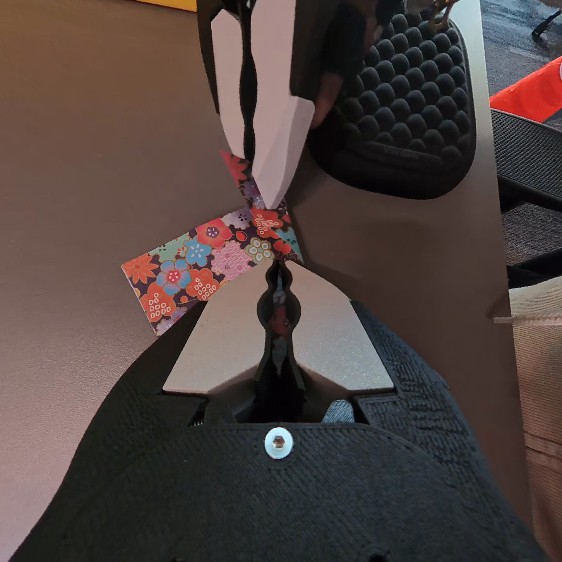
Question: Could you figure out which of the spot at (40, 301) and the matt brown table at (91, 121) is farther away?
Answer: The matt brown table at (91, 121) is the farther one.

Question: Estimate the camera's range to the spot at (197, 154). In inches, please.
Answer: That's 6.3 inches.

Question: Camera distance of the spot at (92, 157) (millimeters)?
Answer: 148 millimeters.

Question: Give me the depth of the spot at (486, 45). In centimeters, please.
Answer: 135.7 centimeters from the camera.

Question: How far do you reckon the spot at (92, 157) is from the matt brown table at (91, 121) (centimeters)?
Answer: Around 2.7 centimeters, point to point.

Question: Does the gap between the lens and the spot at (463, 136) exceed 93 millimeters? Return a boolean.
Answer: true

